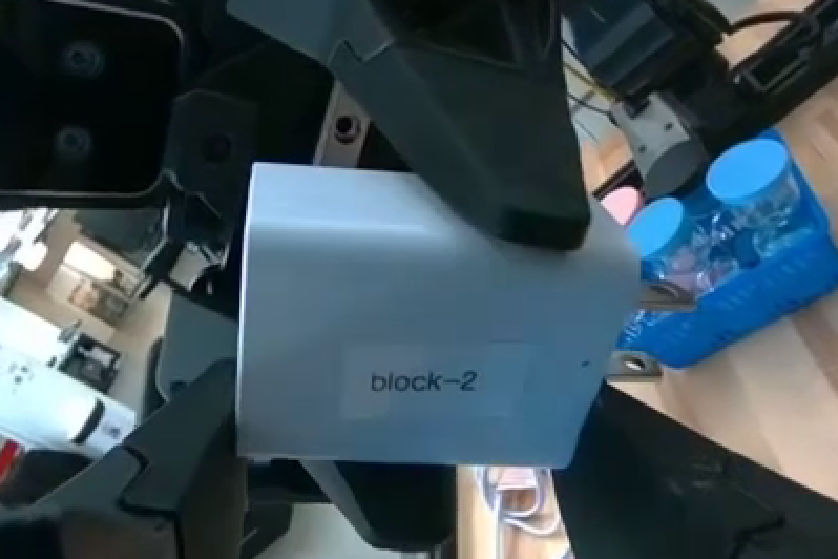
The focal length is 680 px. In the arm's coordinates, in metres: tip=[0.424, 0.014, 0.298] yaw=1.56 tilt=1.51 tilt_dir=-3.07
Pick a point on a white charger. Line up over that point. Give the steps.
White charger: at (427, 330)
Going straight down, the gripper lands: below the picture
Error right in the picture ≈ 0.018 m
Error up in the picture ≈ -0.021 m (measured in the arm's xy plane; from this camera angle, the point appears above the landing spot)
Picture right, in the arm's axes = (cos(yaw), sin(yaw)) = (cos(1.56), sin(1.56)) = (0.011, 1.000)
Picture up, in the arm's axes = (-sin(yaw), cos(yaw)) = (-1.000, 0.011)
Move = error right × picture right + error up × picture up = 0.018 × (0.011, 1.000) + (-0.021) × (-1.000, 0.011) = (0.021, 0.018) m
Goal = tip + move = (0.424, 0.014) + (0.021, 0.018) = (0.445, 0.032) m
Distance to move = √(0.021² + 0.018²) = 0.028 m
Lined up before moving (within 0.02 m)? 0.028 ≥ 0.02, so no
